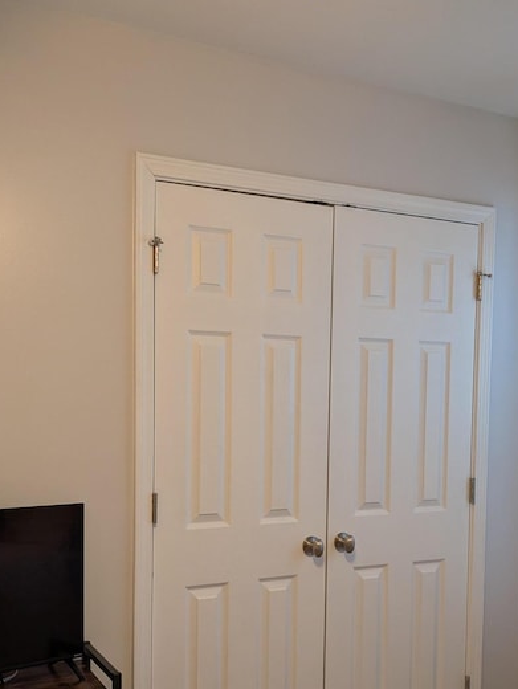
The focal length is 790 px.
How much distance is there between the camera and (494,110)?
311 centimetres

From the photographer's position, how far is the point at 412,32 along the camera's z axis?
2449 millimetres

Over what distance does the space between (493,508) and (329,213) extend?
133 cm

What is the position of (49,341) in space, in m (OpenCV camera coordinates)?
(-0.61, -0.01, 2.38)

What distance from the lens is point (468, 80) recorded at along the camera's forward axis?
281 cm

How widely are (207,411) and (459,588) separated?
126cm

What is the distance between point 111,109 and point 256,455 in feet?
3.81

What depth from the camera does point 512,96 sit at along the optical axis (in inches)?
116

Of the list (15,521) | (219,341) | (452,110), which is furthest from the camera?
(452,110)

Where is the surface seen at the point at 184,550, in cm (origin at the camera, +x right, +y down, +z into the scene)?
(-24, 66, 252)

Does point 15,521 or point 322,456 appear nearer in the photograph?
point 15,521

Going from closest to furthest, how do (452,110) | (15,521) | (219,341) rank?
(15,521) → (219,341) → (452,110)

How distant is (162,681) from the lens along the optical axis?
96.8 inches

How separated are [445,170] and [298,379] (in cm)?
102

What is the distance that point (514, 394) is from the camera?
3.14 m

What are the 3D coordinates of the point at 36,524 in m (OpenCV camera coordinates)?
(-0.61, 0.49, 2.18)

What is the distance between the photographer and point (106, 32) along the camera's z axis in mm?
2501

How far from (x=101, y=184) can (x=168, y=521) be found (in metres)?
1.05

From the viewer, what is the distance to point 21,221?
2367mm

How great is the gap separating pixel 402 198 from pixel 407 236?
14 centimetres

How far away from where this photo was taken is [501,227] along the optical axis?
3149mm

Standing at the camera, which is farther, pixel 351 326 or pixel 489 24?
pixel 351 326
